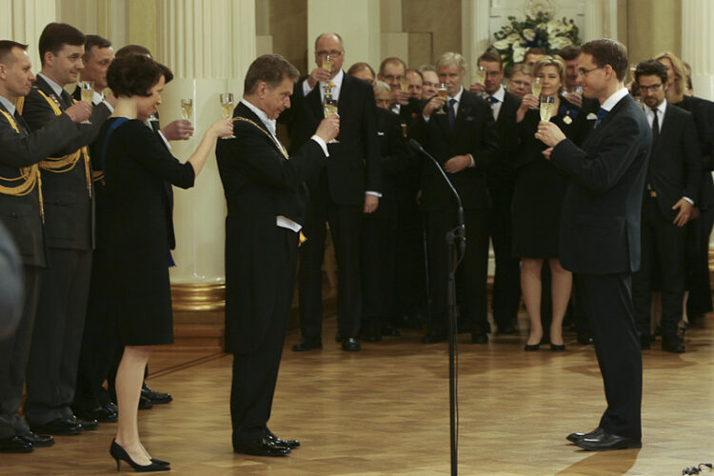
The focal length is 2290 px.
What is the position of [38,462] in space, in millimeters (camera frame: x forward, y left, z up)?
(9706, 1351, -951)

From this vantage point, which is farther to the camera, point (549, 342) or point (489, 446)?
point (549, 342)

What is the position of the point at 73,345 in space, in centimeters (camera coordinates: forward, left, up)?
(1109, 137, -52)

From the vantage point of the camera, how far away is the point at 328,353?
15.5 m

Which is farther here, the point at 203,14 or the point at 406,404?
the point at 203,14

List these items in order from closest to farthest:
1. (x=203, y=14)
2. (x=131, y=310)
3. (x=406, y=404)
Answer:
(x=131, y=310) → (x=406, y=404) → (x=203, y=14)

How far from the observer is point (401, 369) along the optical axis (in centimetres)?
1425

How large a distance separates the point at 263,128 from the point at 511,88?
7632 millimetres

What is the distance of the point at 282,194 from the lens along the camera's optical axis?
9886 mm

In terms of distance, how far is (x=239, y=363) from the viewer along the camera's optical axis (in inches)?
389

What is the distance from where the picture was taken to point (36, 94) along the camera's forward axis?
425 inches

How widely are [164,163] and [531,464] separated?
195cm

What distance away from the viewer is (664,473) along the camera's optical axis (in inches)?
356

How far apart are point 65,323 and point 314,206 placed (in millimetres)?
5007

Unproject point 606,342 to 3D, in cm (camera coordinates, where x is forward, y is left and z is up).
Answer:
(1008, -110, -46)

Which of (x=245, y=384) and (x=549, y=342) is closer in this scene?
(x=245, y=384)

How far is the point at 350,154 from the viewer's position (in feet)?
52.1

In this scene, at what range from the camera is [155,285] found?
9.38 m

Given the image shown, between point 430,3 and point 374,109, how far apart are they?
911cm

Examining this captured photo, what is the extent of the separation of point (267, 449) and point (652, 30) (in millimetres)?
12700

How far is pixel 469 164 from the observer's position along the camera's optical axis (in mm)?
15895

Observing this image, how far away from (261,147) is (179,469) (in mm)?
1416

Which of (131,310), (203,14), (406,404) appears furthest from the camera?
(203,14)
